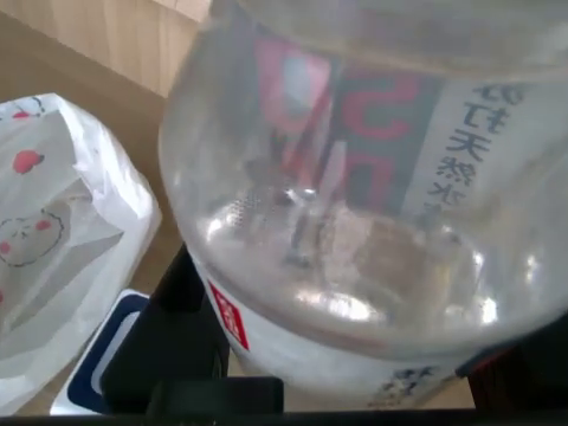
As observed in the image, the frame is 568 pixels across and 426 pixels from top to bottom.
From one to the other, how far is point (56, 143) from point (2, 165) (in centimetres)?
5.0

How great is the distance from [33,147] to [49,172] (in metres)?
0.03

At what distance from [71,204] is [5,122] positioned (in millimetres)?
93

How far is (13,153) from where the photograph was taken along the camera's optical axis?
1.234 feet

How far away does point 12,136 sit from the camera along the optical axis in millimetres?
372

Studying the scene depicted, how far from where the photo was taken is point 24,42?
64.1 centimetres

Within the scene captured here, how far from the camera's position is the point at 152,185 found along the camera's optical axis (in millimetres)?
493

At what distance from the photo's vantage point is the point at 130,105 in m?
0.59

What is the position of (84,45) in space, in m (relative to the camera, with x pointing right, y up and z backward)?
(-0.304, 0.256, -0.595)

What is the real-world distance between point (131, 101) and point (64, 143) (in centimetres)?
23.9

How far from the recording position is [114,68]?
586mm

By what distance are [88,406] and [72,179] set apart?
0.697ft

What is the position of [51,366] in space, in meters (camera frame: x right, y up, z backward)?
(-0.174, -0.115, -0.293)

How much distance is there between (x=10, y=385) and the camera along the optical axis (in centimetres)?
27.8

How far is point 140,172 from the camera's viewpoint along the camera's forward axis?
0.50 meters

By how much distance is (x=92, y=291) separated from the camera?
13.54 inches

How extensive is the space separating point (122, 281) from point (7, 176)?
5.89 inches

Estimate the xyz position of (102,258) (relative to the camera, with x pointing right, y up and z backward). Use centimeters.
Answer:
(-16.7, -4.2, -36.1)
